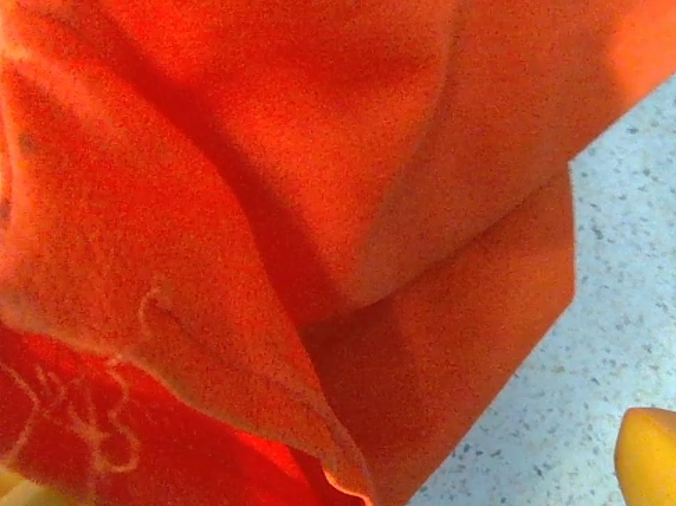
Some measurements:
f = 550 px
Prompt: how far is the point at (573, 481) from the point at (75, 499) in real life
Response: 22.1 cm.

Prompt: Work out how far the point at (579, 161) is from the camera's viewpoint.
Response: 21.0 cm.

Prompt: Compute the depth of the point at (565, 478) in camera coordinates.
Response: 23.0 cm.

Prompt: How far does the point at (560, 484) lie from the point of view of this shot?
Response: 22.9 cm.

Prompt: Length of the straight line joining the point at (560, 484) and the point at (347, 398)?
Response: 13.2 cm.

Prompt: Estimate how far the point at (615, 397) lies from the point at (579, 161) in the physical scene.
Response: 10.9 cm.

